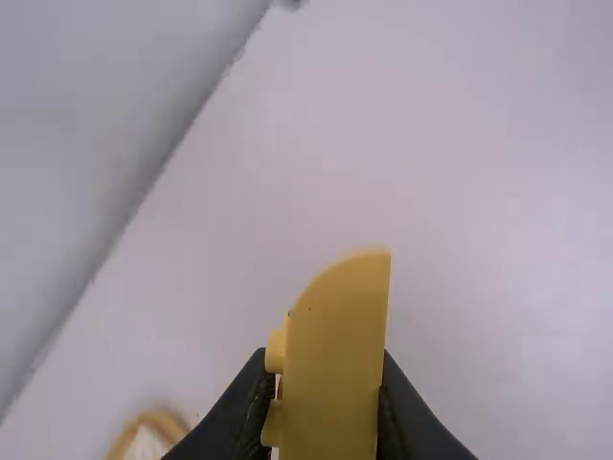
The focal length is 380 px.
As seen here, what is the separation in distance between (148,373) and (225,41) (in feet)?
1.002

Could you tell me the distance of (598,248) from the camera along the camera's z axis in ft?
0.699

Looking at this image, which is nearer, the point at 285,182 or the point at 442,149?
the point at 442,149

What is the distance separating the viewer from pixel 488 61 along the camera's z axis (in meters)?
0.252

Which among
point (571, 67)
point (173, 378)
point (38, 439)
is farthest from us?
point (38, 439)

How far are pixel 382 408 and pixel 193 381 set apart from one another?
27.2cm

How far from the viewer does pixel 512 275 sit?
0.227 metres

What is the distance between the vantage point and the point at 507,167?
0.238m

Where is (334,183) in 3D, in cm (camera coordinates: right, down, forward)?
(1.5, -3.8, 28.1)

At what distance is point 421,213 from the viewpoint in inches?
9.98

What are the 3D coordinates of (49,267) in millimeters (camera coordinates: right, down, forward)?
(-248, 32, 346)

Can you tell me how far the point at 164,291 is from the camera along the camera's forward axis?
0.326 m

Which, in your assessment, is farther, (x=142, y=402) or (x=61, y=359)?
(x=61, y=359)

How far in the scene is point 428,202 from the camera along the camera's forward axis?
0.253 meters

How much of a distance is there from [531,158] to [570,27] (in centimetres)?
8.8

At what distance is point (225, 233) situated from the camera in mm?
311

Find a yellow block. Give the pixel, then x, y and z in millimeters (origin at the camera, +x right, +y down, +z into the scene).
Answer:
(338, 355), at (5, 24, 75)

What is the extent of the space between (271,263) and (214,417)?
0.757 feet
